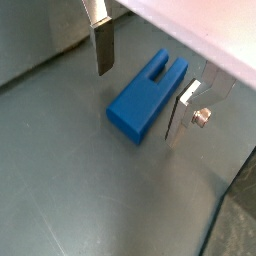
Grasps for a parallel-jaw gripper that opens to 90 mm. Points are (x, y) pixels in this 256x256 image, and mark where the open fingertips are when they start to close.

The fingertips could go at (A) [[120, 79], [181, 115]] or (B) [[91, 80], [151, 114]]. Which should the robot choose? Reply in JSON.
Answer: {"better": "A", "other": "finger_hits_object"}

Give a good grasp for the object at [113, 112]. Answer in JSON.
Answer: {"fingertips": [[128, 77], [176, 111]]}

